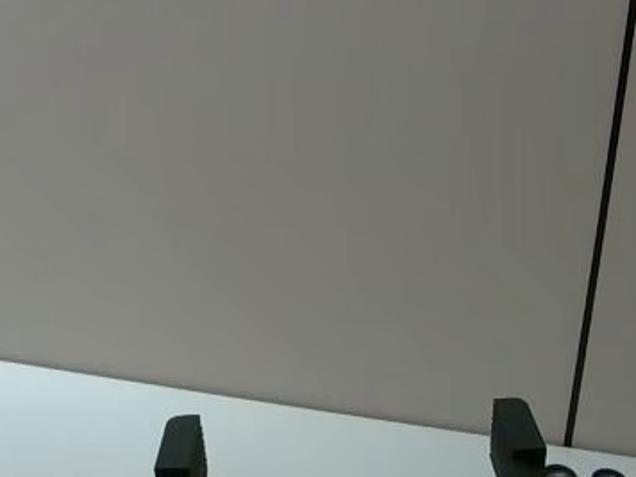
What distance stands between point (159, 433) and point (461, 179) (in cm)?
22.6

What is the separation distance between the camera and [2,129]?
1.400 feet

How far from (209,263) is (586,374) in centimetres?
22.1

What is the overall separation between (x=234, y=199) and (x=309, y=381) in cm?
12.0

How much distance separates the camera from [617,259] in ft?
1.161

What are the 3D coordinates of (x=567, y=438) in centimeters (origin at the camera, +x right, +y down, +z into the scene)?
(14.1, 11.3, 39.8)

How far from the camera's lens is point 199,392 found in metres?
0.450

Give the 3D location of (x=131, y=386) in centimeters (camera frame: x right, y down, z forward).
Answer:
(-12.0, 9.6, 45.8)

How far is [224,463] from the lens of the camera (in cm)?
39.1

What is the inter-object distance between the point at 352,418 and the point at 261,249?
116 mm

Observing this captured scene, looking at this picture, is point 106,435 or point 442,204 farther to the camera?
point 106,435

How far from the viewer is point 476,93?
0.344 metres

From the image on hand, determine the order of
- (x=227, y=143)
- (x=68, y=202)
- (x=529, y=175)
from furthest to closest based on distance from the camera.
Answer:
(x=68, y=202)
(x=227, y=143)
(x=529, y=175)

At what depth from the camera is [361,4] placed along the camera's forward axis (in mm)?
344

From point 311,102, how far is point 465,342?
15.7 centimetres

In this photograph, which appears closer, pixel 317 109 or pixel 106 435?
pixel 317 109

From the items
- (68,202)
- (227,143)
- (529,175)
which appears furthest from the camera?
(68,202)

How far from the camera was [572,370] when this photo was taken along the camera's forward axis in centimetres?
38.1

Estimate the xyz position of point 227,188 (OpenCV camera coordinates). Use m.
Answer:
(-0.051, -0.028, 0.399)

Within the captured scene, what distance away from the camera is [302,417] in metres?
0.425

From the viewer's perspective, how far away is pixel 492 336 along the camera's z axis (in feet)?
1.271

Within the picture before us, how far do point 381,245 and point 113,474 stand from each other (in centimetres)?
19.1

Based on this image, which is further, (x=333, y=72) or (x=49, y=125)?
(x=49, y=125)
